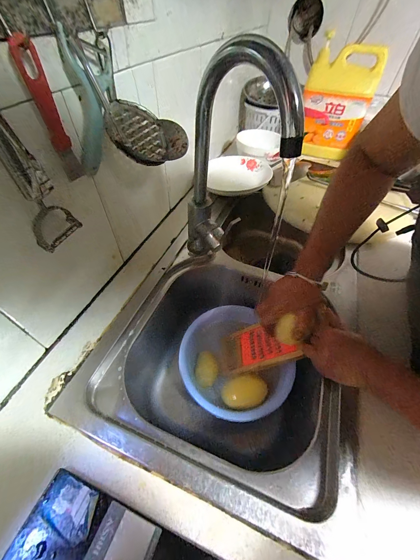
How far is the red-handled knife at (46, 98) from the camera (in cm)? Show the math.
Edges: (15, 33), (74, 180)
Real size across the view ≈ 16.9 cm
Size in the image = sqrt((74 - 15)^2 + (180 - 33)^2) = 158 px
Focal length ≈ 240 px
Distance from the camera = focal length * real size / size in the image = 240 * 16.9 / 158 = 25.7 cm
